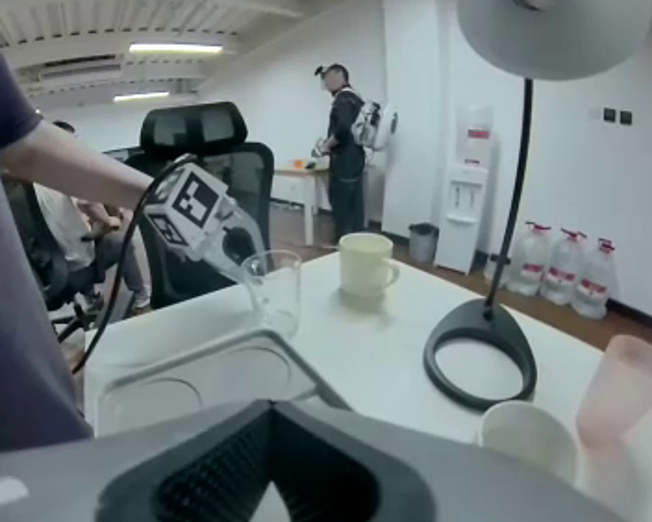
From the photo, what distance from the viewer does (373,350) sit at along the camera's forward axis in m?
0.36

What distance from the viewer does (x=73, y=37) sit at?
212.8cm

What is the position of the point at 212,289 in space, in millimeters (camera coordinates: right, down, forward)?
(-407, 104, 941)

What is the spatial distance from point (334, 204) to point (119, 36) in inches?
150.51

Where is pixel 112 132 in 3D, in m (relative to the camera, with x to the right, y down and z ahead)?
(-3.731, -2.367, 3.831)

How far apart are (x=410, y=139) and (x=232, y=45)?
3392 mm

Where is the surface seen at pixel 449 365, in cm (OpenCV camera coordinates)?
(15.7, 12.9, 33.0)

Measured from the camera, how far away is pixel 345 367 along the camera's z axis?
327mm

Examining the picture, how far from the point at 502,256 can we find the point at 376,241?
0.665ft

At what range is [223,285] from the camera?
95.5 cm

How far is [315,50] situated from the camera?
9.482 feet

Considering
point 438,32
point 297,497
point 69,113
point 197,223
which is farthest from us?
point 69,113

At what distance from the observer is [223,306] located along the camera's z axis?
437mm

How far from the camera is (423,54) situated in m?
2.07

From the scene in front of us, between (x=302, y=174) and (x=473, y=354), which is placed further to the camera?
(x=302, y=174)

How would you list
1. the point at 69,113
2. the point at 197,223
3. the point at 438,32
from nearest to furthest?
the point at 197,223 → the point at 438,32 → the point at 69,113

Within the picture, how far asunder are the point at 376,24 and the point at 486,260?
2.48 meters

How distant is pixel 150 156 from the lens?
76.2 centimetres

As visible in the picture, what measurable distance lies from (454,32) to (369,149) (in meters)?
1.25

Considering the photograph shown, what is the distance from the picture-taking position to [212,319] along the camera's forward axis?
0.40 meters

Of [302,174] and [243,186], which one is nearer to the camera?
[243,186]

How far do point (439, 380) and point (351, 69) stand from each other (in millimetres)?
3262
